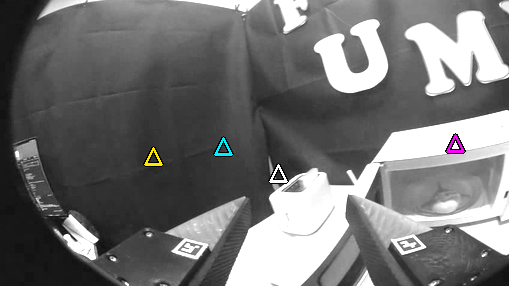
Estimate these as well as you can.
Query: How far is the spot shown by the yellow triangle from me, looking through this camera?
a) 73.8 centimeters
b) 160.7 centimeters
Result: a) 73.8 centimeters
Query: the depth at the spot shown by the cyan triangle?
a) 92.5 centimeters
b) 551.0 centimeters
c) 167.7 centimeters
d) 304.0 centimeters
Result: a) 92.5 centimeters
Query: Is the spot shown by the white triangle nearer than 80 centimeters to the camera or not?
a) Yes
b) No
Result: b) No
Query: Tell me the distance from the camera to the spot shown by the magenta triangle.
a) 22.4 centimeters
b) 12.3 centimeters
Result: a) 22.4 centimeters
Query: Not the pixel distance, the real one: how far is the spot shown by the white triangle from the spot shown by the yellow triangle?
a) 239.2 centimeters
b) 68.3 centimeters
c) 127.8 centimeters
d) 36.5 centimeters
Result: b) 68.3 centimeters
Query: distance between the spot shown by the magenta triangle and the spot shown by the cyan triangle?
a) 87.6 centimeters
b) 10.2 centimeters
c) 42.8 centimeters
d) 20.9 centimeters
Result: a) 87.6 centimeters
